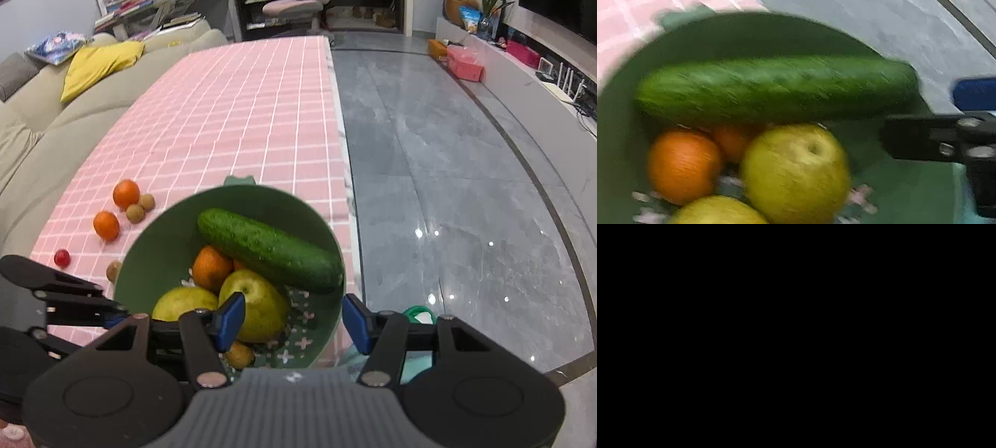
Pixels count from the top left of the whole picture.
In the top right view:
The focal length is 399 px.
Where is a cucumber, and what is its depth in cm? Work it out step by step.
Location: (775, 87)
Edges: (776, 57), (779, 124)
Size in the image = √((779 - 776)² + (124 - 57)²) = 67 px
True size ≈ 3.6 cm
Depth = focal length × true size / size in the image = 399 × 3.6 / 67 = 21.4 cm
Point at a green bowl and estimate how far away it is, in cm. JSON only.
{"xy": [604, 144], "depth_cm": 18.5}
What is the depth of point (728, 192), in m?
0.250
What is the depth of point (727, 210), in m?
0.191
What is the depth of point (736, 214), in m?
0.191
